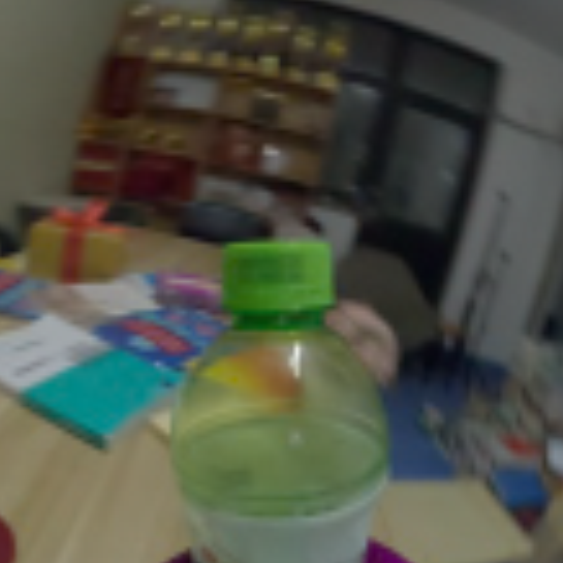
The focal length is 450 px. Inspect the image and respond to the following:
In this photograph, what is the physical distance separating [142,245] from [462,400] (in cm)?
260.5

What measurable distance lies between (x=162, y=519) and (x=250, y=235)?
2.287 meters

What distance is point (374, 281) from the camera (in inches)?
120.68

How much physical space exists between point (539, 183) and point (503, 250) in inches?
29.13

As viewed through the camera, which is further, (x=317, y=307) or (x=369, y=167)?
(x=369, y=167)

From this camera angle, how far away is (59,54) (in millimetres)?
2369

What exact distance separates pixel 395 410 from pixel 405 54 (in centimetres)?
281.2

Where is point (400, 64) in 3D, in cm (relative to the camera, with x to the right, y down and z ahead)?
(95.3, -183.4, 332.7)

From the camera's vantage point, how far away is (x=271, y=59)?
10.070ft

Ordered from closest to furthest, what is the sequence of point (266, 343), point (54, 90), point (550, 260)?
point (266, 343), point (54, 90), point (550, 260)

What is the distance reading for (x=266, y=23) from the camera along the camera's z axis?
306.5 centimetres

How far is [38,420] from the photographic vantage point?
0.415m

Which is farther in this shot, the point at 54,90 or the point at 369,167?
the point at 369,167

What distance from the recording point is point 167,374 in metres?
0.559

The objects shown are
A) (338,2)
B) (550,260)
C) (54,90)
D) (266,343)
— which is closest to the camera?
(266,343)

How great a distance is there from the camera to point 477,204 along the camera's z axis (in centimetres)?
356.8

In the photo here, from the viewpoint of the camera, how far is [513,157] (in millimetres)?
3472

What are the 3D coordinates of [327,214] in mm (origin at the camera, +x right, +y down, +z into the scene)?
(359, -534, 3503)

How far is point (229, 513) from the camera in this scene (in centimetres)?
8.6

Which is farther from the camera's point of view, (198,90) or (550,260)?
(550,260)

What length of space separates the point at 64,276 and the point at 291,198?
2698 mm

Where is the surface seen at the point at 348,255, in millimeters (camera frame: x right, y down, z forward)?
(476, -194, 3209)

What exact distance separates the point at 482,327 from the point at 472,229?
87.5 centimetres
